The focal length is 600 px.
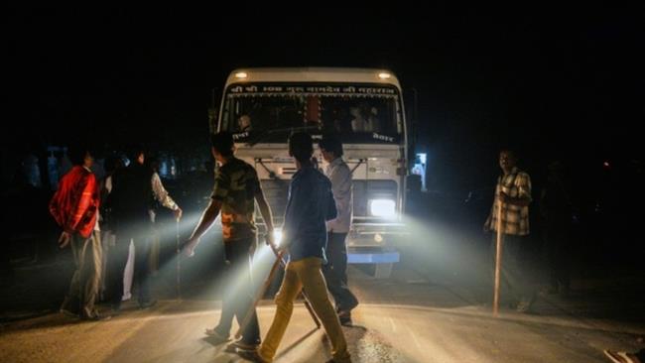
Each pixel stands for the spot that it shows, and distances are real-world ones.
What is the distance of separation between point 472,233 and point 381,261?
9371 mm

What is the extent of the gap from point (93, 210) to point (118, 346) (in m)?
1.70

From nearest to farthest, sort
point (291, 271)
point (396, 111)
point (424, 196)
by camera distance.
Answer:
point (291, 271)
point (396, 111)
point (424, 196)

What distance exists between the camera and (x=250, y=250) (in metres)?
5.78

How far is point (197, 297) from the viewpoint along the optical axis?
8281 mm

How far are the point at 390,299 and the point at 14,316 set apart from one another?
15.3 ft

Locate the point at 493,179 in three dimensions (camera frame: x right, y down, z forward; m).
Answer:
(11.33, -0.16, 39.94)

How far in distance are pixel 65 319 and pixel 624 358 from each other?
19.2 feet

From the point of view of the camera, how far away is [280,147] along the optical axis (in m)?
8.74

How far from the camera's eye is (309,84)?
921 centimetres

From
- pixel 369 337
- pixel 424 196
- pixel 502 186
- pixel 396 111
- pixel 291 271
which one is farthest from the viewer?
pixel 424 196

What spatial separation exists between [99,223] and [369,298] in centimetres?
372

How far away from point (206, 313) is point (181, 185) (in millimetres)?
23115

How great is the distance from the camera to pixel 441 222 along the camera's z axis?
21328mm

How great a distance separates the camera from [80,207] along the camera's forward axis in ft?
22.2

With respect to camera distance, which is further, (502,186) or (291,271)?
(502,186)

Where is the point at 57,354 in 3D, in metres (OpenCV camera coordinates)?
(-2.52, 1.64, 5.73)

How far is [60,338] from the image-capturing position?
6227 millimetres

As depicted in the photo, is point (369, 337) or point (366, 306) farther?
point (366, 306)

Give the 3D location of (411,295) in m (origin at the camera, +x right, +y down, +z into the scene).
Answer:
(1.24, 1.59, 8.43)

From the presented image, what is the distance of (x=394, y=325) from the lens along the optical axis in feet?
22.0

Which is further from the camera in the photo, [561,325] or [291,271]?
[561,325]

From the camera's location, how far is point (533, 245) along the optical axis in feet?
46.0
